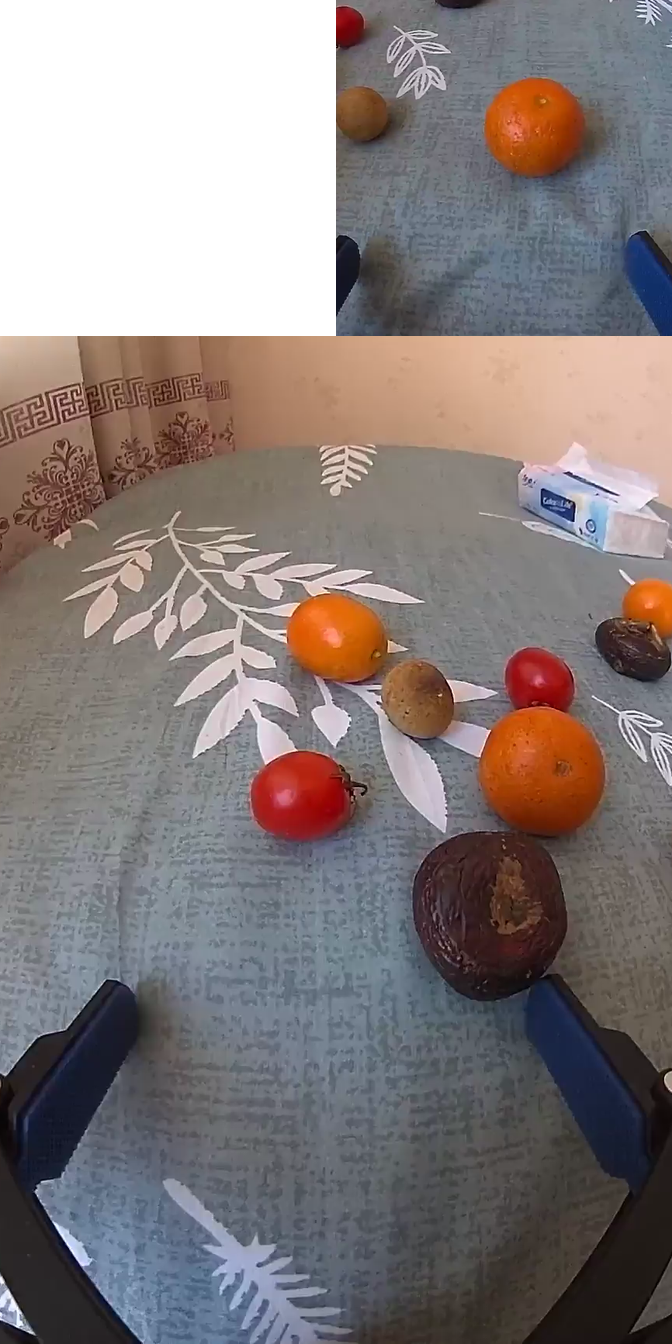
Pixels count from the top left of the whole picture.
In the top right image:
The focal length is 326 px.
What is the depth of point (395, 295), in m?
0.104
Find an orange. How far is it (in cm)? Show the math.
Location: (533, 126)
Edge pixels: (484, 127), (585, 127)
Span in pixels = 585 − 484 = 101 px
Actual span ≈ 3.8 cm
Distance = focal length × actual span / span in pixels = 326 × 3.8 / 101 = 12.3 cm
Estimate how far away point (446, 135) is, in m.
0.146
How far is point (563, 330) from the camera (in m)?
0.092
